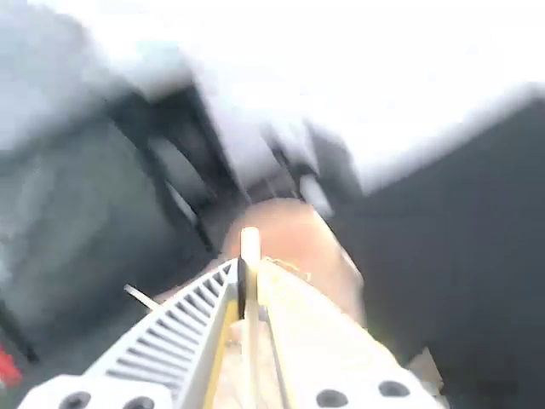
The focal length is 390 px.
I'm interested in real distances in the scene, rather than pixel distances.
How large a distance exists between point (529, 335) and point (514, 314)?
0.023 m

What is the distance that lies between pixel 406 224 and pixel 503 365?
197 mm

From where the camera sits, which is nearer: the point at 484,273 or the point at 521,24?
the point at 484,273

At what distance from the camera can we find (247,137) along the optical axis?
182.4 centimetres

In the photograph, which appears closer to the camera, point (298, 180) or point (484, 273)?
point (484, 273)

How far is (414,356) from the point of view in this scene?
0.374m

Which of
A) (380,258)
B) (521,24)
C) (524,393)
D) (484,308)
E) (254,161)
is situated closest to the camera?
(524,393)

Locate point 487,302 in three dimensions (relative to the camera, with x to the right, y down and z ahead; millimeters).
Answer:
(228, 104, 395)

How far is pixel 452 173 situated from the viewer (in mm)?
548

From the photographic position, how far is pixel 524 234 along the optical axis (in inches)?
17.39

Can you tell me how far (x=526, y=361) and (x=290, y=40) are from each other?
1.133m

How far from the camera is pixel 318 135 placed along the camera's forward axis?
1.443 meters

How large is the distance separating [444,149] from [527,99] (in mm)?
179

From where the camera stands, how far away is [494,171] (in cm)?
52.7

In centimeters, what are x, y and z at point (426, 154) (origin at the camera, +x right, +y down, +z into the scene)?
(25.0, -6.9, 59.4)

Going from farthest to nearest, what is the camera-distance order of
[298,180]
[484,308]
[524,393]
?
[298,180] > [484,308] > [524,393]

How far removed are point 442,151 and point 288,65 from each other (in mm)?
866

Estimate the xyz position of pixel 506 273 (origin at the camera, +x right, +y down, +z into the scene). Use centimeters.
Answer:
(25.8, 7.9, 41.2)

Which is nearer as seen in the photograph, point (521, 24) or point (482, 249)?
point (482, 249)

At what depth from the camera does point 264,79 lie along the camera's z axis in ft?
5.105

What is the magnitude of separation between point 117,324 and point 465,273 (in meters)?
0.433

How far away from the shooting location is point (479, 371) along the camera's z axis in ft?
1.141

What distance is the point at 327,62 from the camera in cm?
115.2
